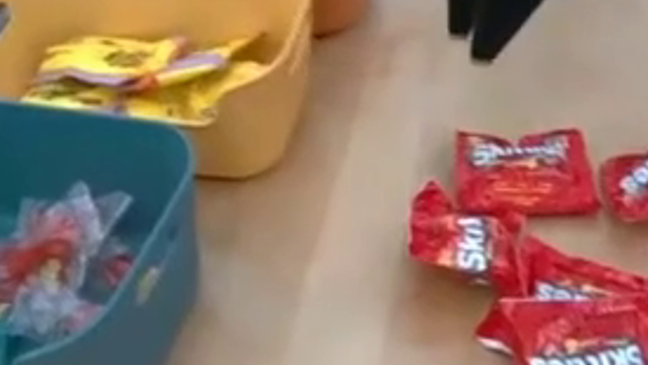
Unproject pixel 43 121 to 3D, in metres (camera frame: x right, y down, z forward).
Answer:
(-0.141, -0.029, 0.409)

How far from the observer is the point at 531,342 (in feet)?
1.113

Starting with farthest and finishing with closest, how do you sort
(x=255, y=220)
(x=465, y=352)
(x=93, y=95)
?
(x=93, y=95), (x=255, y=220), (x=465, y=352)

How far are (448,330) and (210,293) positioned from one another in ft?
0.422

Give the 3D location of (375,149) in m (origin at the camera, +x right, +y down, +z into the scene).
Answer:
(0.034, -0.020, 0.486)

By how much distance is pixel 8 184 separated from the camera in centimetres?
44.4

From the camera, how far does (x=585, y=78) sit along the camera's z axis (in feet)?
1.712

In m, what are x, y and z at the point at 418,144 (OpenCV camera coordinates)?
(0.061, -0.023, 0.486)

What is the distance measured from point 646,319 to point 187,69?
1.004 feet

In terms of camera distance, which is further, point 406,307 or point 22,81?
point 22,81

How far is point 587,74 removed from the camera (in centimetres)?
52.6

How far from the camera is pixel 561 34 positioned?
56.5cm

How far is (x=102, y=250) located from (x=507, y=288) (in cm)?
21.5

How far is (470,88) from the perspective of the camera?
52.6 cm

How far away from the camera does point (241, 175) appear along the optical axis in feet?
1.539

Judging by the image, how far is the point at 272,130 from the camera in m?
0.461

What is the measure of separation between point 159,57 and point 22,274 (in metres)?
0.174

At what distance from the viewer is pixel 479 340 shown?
365 mm

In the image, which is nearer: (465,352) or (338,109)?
(465,352)

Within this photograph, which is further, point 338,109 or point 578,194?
point 338,109

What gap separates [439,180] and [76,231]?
205mm

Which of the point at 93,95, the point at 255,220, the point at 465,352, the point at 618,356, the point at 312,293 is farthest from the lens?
the point at 93,95

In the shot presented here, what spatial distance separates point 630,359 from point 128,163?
26.7cm
